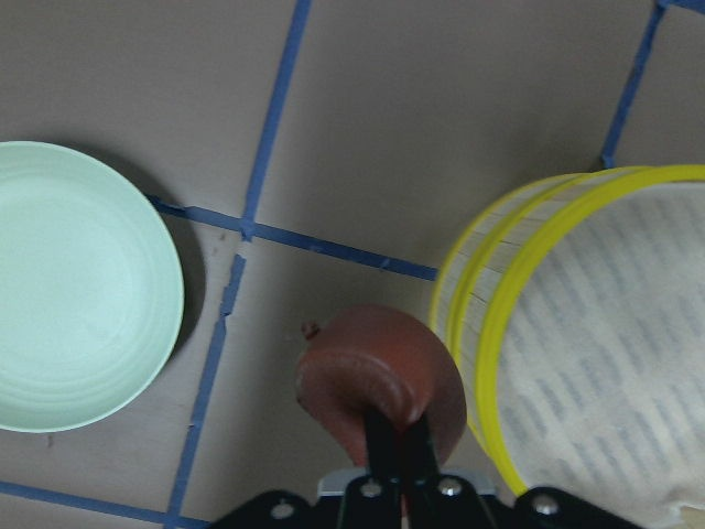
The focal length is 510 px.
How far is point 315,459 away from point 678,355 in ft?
0.877

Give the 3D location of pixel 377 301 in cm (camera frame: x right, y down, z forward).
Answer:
(1.7, 2.7, 39.0)

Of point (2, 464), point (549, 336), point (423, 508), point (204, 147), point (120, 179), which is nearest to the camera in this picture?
point (423, 508)

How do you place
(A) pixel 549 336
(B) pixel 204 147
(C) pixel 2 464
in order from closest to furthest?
(A) pixel 549 336 → (B) pixel 204 147 → (C) pixel 2 464

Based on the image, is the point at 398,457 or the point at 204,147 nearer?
the point at 398,457

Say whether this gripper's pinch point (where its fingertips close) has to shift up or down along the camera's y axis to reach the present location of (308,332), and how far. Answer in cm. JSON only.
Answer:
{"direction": "up", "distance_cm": 3.7}

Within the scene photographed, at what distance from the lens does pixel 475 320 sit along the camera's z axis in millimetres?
293

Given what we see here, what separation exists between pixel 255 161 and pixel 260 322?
0.119 meters

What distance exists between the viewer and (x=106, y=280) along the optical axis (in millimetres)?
369

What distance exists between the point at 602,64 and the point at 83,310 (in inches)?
16.50

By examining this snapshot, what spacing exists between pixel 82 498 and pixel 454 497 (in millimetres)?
393

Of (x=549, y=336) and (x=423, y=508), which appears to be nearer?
(x=423, y=508)

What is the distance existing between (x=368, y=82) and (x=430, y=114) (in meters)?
0.050

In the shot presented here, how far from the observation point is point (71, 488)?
39.6 centimetres

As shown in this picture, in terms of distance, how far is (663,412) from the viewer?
321 millimetres

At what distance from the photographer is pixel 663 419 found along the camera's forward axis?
1.056 feet

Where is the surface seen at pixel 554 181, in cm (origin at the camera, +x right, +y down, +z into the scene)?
(13.8, -5.9, 35.4)

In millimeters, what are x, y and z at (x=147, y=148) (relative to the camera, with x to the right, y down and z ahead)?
(-148, -84, 362)

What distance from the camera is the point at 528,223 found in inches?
11.83

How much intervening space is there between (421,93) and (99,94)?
0.226 meters

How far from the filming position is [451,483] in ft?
0.378

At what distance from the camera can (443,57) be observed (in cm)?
36.5

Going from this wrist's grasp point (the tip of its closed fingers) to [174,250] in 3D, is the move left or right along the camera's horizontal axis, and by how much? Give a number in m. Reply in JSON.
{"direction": "left", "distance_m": 0.135}

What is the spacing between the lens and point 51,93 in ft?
1.156

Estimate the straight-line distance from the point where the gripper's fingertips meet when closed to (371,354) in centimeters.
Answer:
4.0

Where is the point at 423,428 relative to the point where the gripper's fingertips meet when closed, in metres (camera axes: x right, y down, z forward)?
(0.007, -0.011, -0.012)

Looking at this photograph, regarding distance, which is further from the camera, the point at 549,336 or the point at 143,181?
the point at 143,181
